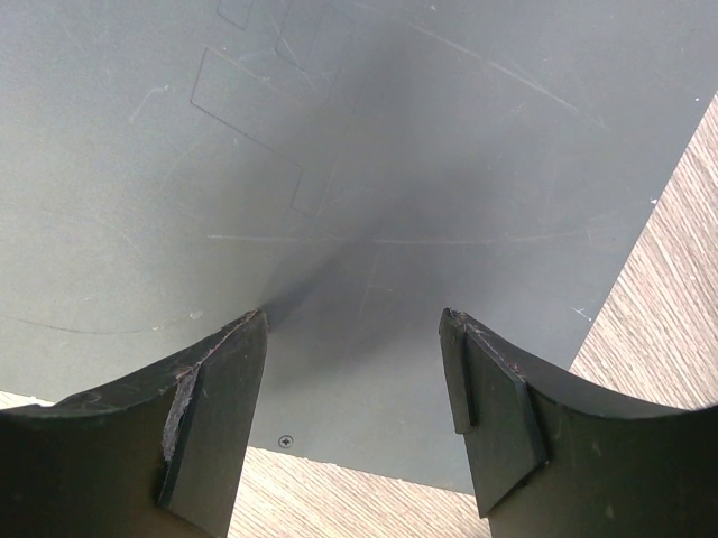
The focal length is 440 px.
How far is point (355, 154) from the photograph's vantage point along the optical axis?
0.14 meters

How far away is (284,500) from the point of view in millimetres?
227

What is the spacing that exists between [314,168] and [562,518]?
11.3cm

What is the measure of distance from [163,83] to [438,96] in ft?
0.28

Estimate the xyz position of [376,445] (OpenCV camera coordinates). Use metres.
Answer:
(0.006, 0.071, 0.176)

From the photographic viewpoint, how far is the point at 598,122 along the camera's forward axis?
15.2cm

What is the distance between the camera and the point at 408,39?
135 millimetres

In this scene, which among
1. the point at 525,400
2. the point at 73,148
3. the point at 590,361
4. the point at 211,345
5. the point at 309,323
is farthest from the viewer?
the point at 590,361

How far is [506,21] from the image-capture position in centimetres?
13.8

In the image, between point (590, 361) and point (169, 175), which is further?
point (590, 361)

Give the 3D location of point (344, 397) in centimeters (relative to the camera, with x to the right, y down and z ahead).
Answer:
(-0.6, 4.9, 16.8)

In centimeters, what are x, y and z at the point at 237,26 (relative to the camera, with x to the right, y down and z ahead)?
(-3.6, -7.1, 12.7)

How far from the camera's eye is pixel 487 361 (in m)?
0.10

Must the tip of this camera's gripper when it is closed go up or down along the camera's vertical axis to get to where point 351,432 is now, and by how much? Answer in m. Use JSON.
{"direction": "down", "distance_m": 0.046}

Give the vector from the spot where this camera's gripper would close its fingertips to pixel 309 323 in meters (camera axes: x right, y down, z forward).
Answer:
(-0.016, 0.002, 0.007)

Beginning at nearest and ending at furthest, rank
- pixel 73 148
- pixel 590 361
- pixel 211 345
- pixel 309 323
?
pixel 211 345
pixel 73 148
pixel 309 323
pixel 590 361

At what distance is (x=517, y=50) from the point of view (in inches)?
5.56

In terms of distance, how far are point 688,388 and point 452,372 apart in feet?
0.63

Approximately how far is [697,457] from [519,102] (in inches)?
5.04

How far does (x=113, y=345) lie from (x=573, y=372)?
0.22 metres

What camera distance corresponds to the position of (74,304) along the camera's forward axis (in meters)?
0.14

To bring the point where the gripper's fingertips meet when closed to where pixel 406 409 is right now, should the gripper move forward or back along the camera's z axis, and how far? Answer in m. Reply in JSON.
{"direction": "forward", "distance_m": 0.024}

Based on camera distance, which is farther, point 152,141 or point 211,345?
point 152,141

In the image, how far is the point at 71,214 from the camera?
5.30 inches

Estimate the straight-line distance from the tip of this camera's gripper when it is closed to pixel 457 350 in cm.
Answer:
3.6

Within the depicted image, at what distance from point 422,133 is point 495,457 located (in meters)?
0.10

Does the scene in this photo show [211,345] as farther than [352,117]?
No
